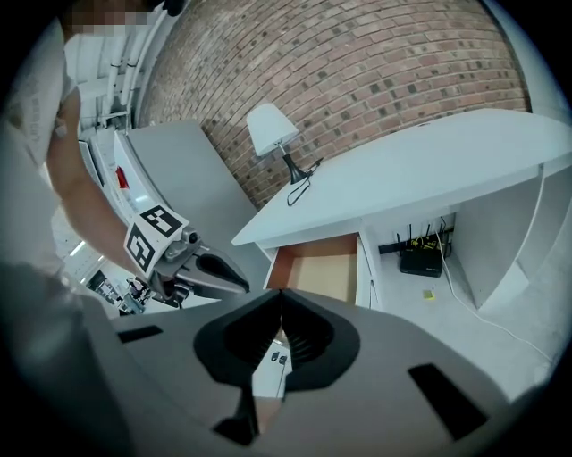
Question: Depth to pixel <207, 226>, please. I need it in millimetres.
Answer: The depth is 688 mm.

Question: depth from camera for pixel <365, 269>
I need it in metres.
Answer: Looks like 0.295 m.

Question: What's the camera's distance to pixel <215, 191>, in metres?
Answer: 0.778 m, roughly.

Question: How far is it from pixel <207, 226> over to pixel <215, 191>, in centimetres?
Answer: I get 23.4 cm.

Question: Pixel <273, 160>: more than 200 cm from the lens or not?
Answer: no

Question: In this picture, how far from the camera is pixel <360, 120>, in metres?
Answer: Looks like 0.509 m.

